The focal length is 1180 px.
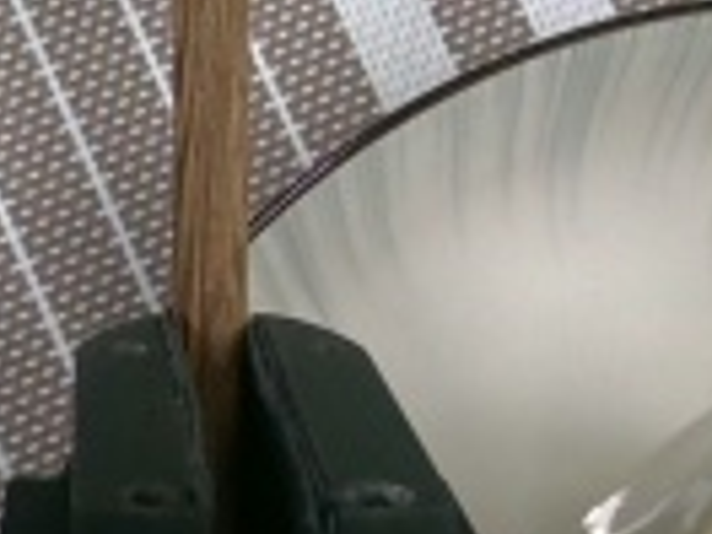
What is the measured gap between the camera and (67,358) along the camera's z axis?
14.4cm

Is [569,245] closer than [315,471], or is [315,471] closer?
[315,471]

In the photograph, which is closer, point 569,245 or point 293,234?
point 293,234

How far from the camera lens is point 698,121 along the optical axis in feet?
0.472

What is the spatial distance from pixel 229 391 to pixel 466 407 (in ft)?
0.168

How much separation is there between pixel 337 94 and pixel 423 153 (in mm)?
33

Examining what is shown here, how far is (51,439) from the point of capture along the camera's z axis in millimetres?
142

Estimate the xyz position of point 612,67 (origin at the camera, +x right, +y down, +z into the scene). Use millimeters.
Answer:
(26, -21, 133)

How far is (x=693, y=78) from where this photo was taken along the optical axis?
0.453 feet

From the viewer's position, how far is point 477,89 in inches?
4.96

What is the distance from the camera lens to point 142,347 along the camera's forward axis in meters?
0.098

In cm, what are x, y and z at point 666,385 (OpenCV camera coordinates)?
(3.7, 1.5, 15.3)

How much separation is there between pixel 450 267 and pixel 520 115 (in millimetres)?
19

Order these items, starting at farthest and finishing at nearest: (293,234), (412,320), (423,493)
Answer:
(412,320) > (293,234) > (423,493)

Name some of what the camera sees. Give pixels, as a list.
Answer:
- chopstick (213, 24)

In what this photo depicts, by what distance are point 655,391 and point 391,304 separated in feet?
0.120

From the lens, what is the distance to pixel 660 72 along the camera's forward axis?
13.6cm

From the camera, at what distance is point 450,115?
0.127 meters
